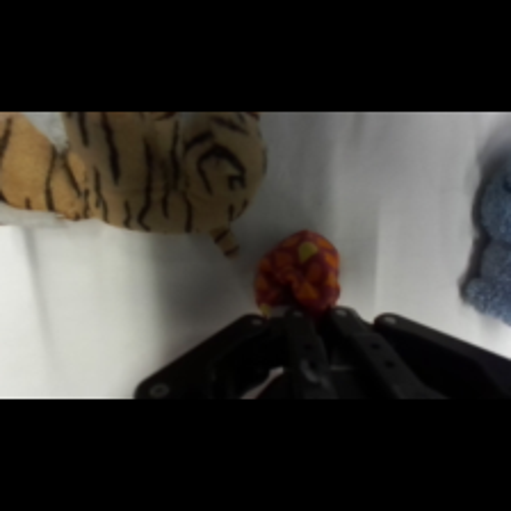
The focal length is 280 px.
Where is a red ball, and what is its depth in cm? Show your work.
Position in the image: (299, 272)
Endpoints: (256, 272), (338, 272)
Apparent size = 338 - 256 = 82 px
Real size ≈ 4.3 cm
Distance = focal length × real size / apparent size = 280 × 4.3 / 82 = 14.7 cm
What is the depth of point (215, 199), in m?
0.115
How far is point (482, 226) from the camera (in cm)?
19.5
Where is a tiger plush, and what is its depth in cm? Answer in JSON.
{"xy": [138, 165], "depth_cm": 10.5}
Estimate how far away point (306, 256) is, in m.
0.142
